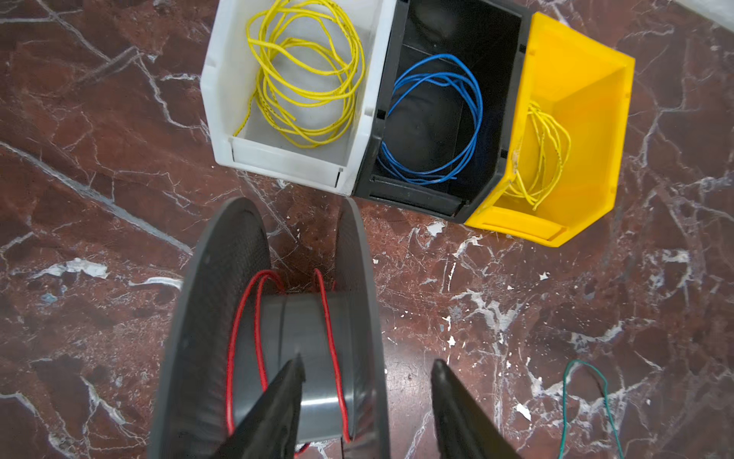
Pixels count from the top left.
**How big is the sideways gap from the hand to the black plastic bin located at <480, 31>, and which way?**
0.113 m to the right

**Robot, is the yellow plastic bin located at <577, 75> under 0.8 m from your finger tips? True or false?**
true

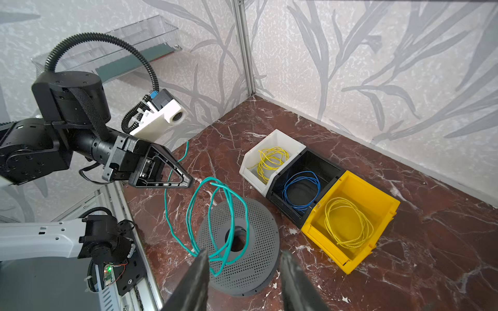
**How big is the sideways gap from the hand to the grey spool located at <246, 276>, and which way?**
0.011 m to the right

